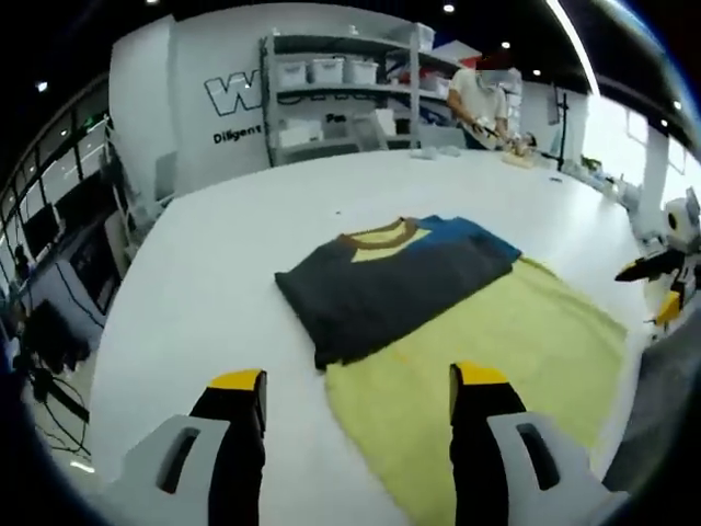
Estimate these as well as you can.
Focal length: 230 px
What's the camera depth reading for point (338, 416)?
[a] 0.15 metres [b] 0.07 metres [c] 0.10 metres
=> a
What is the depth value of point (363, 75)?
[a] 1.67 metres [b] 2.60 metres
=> a
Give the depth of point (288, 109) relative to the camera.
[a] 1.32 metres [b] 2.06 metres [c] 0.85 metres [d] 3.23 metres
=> b
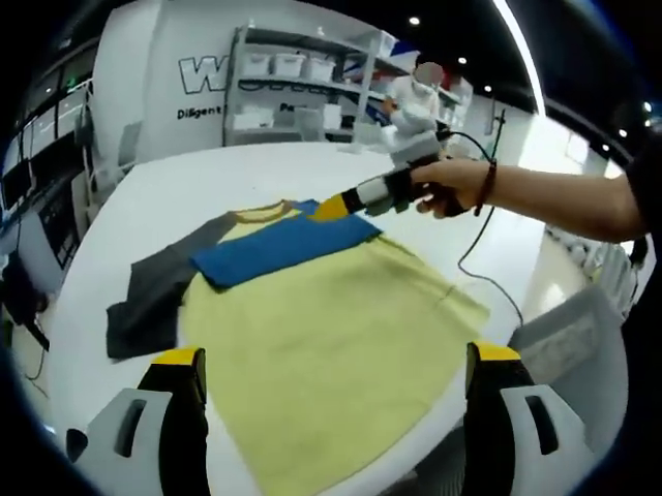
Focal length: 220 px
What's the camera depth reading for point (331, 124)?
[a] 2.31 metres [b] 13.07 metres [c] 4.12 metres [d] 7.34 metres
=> a
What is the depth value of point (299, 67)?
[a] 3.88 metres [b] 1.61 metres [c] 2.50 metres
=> b
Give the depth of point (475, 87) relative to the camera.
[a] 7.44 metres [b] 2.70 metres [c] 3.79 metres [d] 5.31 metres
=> c
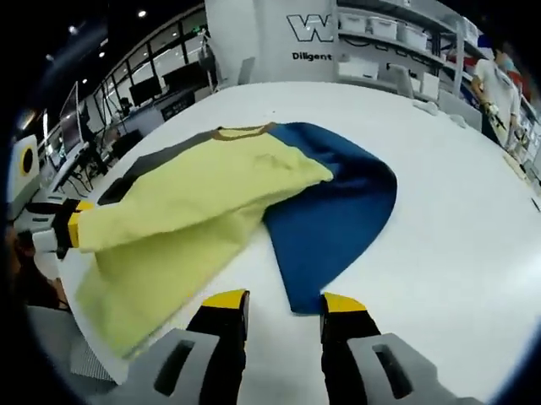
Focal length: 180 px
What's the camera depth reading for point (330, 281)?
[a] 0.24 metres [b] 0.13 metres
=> b
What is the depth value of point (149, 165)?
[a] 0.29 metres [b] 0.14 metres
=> a
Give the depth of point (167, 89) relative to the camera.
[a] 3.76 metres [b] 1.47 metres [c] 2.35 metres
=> c
